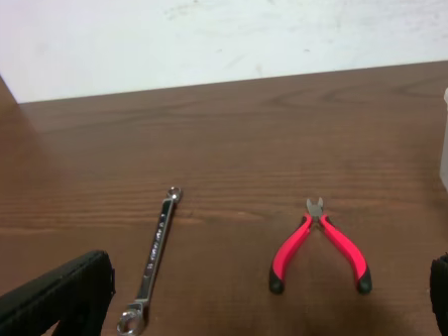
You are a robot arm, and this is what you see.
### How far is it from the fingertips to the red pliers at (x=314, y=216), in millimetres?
220 mm

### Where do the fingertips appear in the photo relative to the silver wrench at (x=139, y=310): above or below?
above

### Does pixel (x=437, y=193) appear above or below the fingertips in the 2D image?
above

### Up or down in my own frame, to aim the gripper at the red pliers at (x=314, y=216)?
down

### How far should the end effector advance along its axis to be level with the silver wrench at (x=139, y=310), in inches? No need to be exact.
4 in

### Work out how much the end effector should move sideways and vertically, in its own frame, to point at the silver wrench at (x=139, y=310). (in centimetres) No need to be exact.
10 cm left, then 15 cm down

